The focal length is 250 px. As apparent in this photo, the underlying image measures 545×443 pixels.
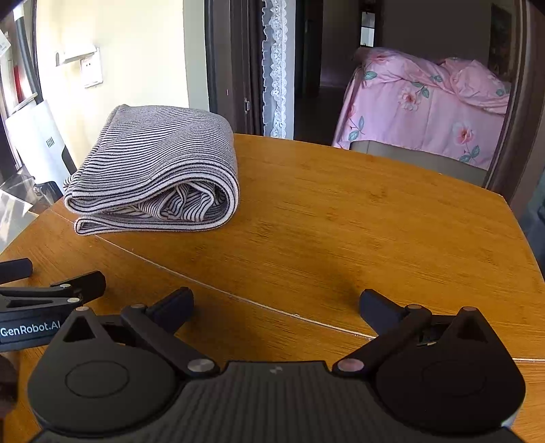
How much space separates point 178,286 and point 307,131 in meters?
1.840

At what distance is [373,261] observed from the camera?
183 mm

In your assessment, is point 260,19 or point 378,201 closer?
point 378,201

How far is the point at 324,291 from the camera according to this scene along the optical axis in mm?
163

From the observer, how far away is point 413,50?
210.5cm

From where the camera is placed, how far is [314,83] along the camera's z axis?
2747 millimetres

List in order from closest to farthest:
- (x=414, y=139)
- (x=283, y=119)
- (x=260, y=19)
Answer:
(x=260, y=19), (x=283, y=119), (x=414, y=139)

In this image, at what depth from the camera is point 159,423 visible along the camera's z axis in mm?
35

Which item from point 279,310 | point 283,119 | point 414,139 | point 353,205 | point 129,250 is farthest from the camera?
point 414,139

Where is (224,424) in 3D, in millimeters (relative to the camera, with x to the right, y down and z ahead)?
(-10, 37, 37)

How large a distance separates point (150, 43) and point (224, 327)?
0.608 meters

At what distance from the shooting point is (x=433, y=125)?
90.9 centimetres

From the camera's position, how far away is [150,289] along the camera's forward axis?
161 millimetres

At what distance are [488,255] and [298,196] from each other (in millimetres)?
204

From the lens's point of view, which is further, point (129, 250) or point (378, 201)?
point (378, 201)

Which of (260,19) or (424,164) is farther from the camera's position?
(424,164)

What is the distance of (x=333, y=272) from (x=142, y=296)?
0.445 feet

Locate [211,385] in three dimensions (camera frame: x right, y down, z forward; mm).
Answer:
(-14, 35, 48)

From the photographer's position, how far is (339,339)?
0.448 feet

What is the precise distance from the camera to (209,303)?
15.6 centimetres

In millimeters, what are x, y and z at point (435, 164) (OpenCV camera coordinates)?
(773, -320, 1030)

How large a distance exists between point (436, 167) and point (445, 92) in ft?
1.246

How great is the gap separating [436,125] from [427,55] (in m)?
2.250
